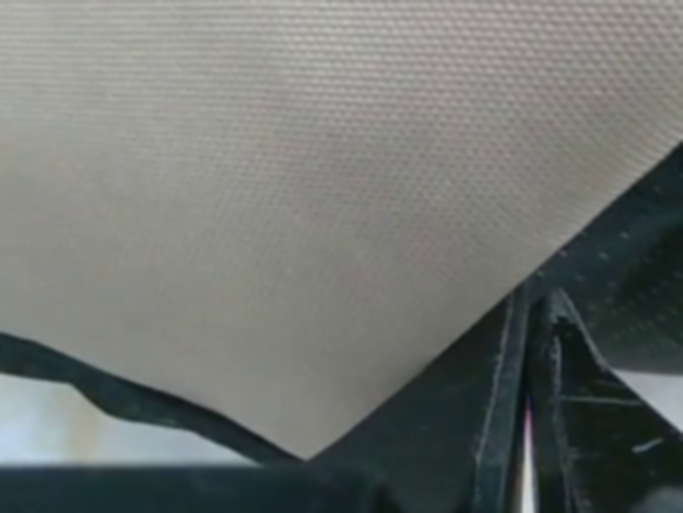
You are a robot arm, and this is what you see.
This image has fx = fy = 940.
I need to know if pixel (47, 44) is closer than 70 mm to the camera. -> Nope.
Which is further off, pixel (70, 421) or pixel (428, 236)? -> Pixel (70, 421).
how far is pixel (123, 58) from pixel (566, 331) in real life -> 75 mm.
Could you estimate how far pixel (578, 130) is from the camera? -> 114 mm.
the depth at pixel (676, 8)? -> 102 mm.
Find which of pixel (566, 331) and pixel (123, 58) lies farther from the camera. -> Pixel (123, 58).
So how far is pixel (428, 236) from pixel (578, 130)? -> 27 mm.
